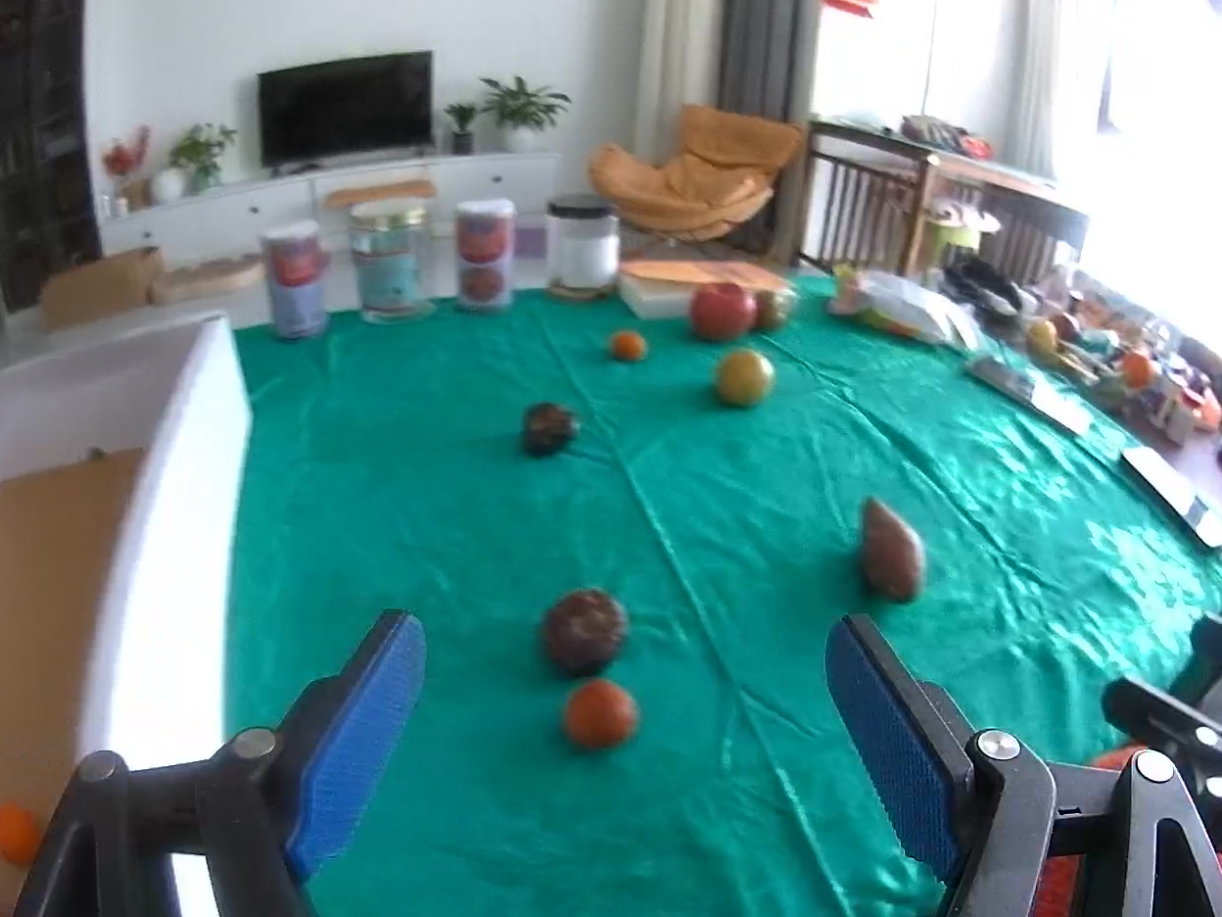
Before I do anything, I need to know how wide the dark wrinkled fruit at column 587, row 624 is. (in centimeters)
3.8 centimeters.
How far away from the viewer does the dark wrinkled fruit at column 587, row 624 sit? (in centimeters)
28.3 centimeters.
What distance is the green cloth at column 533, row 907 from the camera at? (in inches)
7.3 inches.
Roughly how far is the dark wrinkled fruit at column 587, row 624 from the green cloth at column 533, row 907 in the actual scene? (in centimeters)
13.7 centimeters.
